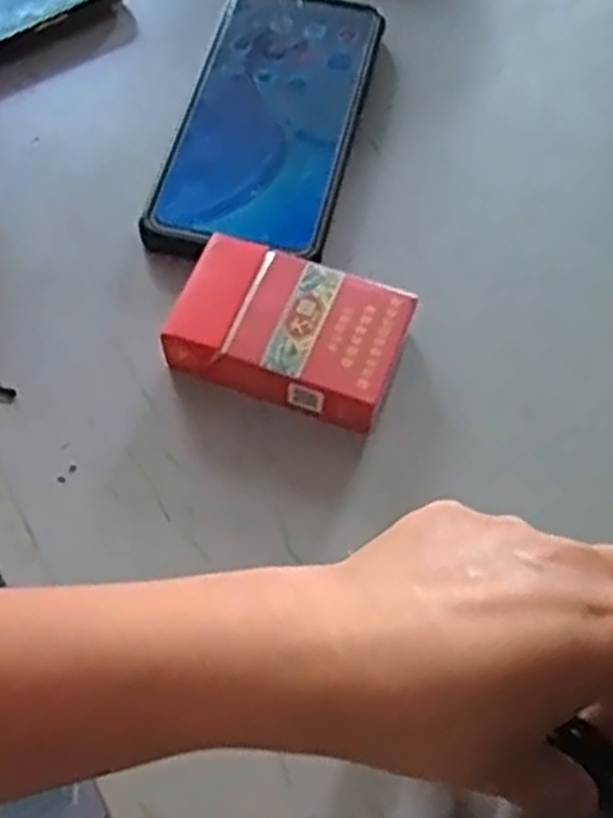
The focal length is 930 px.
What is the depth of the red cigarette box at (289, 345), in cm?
37.3
